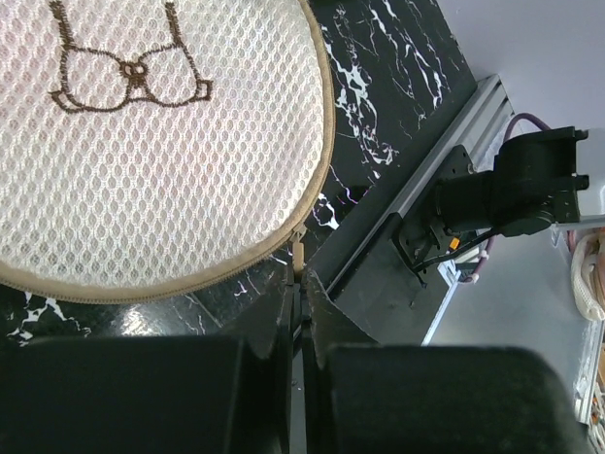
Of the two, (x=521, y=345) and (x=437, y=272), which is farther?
(x=521, y=345)

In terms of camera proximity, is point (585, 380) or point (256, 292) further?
point (585, 380)

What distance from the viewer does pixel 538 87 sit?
1.959 feet

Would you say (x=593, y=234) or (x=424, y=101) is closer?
(x=424, y=101)

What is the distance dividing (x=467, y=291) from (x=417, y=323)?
4.58 inches

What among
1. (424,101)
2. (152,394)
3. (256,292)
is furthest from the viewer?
(424,101)

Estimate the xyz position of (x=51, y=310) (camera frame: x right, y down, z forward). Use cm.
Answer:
(-13.8, 4.6, 20.7)

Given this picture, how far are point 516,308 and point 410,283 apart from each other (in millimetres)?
254

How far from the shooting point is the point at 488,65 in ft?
2.015

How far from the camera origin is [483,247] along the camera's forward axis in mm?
495

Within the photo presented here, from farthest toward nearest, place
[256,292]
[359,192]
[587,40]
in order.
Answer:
[587,40]
[359,192]
[256,292]

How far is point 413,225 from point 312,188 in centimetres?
25.8

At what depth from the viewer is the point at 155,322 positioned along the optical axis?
9.45 inches

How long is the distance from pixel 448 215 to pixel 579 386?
49.2cm

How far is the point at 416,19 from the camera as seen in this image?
48.4cm

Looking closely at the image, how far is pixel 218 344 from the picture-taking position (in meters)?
0.037

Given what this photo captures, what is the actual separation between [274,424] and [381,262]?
325mm

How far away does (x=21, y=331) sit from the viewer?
19.8 cm

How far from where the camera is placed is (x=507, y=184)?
1.142ft

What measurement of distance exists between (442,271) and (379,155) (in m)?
0.156

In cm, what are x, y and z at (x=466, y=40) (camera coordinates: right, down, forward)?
(26.2, -29.8, 60.0)

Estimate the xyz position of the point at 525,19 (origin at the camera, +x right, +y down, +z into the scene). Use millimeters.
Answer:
(328, -303, 550)

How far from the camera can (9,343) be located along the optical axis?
0.637 feet
